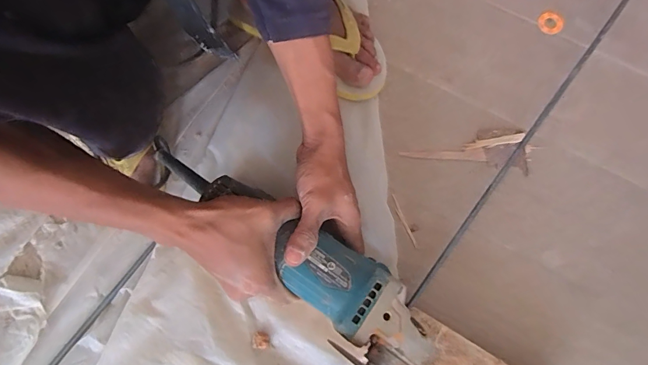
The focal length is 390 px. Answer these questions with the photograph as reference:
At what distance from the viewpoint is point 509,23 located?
529 mm

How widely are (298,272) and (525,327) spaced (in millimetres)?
286

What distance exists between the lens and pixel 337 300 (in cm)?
32.0

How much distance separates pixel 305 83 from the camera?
1.104ft

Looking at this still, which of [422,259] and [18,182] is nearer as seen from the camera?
[18,182]

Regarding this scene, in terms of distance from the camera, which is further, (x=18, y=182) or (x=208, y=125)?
(x=208, y=125)

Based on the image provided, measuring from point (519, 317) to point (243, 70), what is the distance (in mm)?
436

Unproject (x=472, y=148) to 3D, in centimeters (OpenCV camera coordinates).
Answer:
(18.2, -4.1, 48.3)

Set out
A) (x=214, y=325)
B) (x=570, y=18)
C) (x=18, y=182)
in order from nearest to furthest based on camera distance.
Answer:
(x=18, y=182) < (x=214, y=325) < (x=570, y=18)

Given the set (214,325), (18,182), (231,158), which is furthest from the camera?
(231,158)

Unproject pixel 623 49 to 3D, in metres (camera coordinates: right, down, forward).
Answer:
(0.386, -0.171, 0.516)

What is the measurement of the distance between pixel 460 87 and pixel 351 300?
1.051ft

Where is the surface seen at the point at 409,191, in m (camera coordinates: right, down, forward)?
(0.102, 0.011, 0.466)

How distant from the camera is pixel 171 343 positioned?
1.310 ft

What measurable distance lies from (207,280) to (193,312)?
36 millimetres

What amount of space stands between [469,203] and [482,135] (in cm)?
8.9

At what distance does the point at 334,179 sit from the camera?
338 millimetres

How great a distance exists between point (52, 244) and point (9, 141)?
193mm

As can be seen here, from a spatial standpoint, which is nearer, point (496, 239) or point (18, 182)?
point (18, 182)

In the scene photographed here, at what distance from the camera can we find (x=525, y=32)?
52.5 cm

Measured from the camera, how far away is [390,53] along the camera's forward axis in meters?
0.503

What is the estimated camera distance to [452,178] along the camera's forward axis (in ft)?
1.556

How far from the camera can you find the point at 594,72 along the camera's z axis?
0.507m
